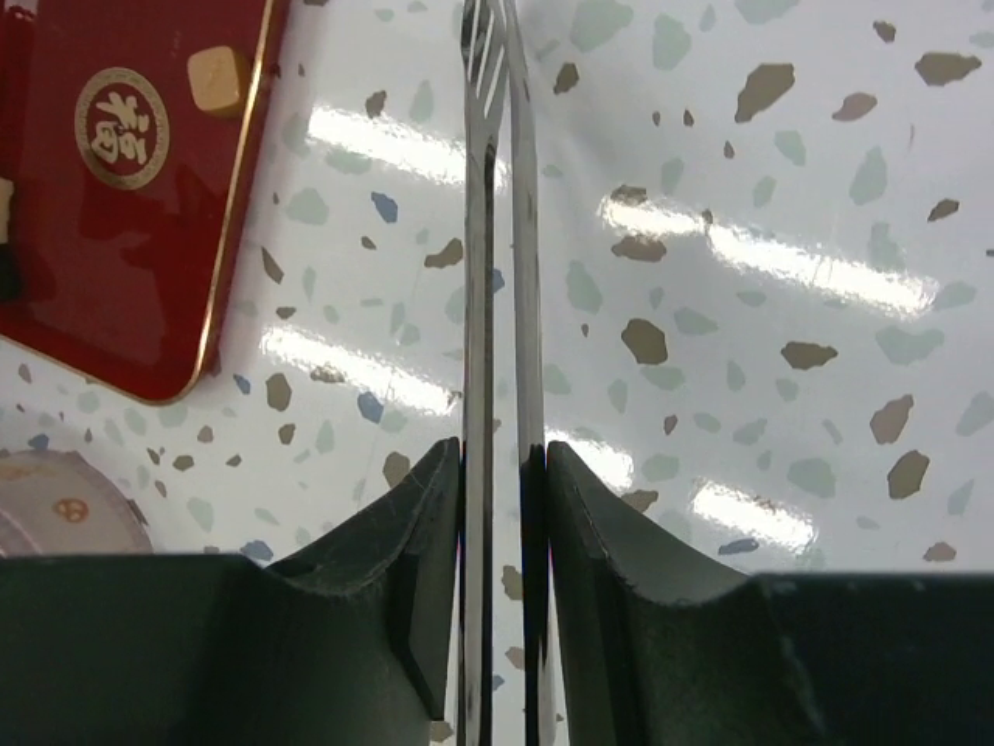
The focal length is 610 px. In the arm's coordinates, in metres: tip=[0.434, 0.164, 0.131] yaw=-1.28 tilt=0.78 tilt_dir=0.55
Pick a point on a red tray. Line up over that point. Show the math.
Red tray: at (126, 244)
Where the gripper would land: (574, 389)
Error right in the picture ≈ -0.224 m
Error up in the picture ≈ 0.067 m
Picture right, in the arm's axes = (cos(yaw), sin(yaw)) = (cos(-1.28), sin(-1.28)) = (0.287, -0.958)
Picture up, in the arm's axes = (-sin(yaw), cos(yaw)) = (0.958, 0.287)
Move = error right × picture right + error up × picture up = -0.224 × (0.287, -0.958) + 0.067 × (0.958, 0.287) = (0.000, 0.234) m
Goal = tip + move = (0.434, 0.164) + (0.000, 0.234) = (0.434, 0.398) m
Length of the move = √(0.000² + 0.234²) = 0.234 m
Lined up already (within 0.02 m)? 0.234 ≥ 0.02, so no
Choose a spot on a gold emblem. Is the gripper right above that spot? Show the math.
Gold emblem: at (121, 120)
Where the gripper would land: (574, 389)
Error right in the picture ≈ -0.217 m
Error up in the picture ≈ 0.125 m
Picture right, in the arm's axes = (cos(yaw), sin(yaw)) = (cos(-1.28), sin(-1.28)) = (0.287, -0.958)
Picture up, in the arm's axes = (-sin(yaw), cos(yaw)) = (0.958, 0.287)
Move = error right × picture right + error up × picture up = -0.217 × (0.287, -0.958) + 0.125 × (0.958, 0.287) = (0.057, 0.244) m
Goal = tip + move = (0.434, 0.164) + (0.057, 0.244) = (0.491, 0.408) m
Length of the move = √(0.057² + 0.244²) = 0.251 m
Lined up (within 0.02 m)? 0.251 ≥ 0.02, so no
